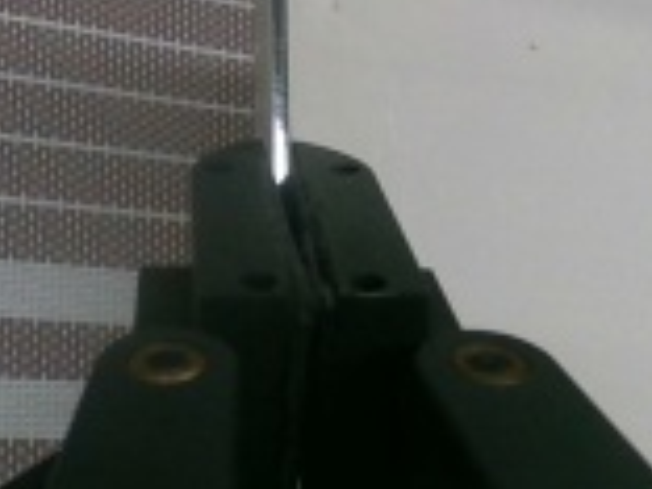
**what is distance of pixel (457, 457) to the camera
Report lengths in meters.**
about 0.069 m

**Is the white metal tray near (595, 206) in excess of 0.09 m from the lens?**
yes

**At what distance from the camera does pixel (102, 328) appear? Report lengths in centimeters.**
about 18.0 cm

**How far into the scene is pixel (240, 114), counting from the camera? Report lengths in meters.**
about 0.202 m

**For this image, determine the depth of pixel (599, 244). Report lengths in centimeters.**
about 19.4 cm

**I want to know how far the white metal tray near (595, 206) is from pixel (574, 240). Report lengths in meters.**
about 0.009 m

